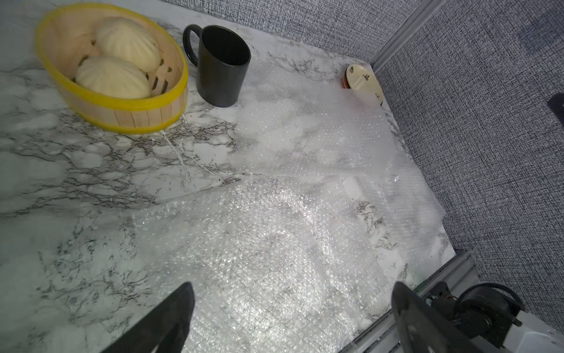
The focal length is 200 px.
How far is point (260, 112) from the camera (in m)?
0.427
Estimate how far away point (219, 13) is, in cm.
48.0
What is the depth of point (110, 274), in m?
0.238
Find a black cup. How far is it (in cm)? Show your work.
Location: (218, 42)
Edges: (197, 69), (250, 52)
Span in pixels = sqrt((250 - 197)^2 + (69 - 52)^2) = 56 px
Real span: about 9.5 cm
Depth = focal length * real span / span in pixels = 200 * 9.5 / 56 = 33.9 cm
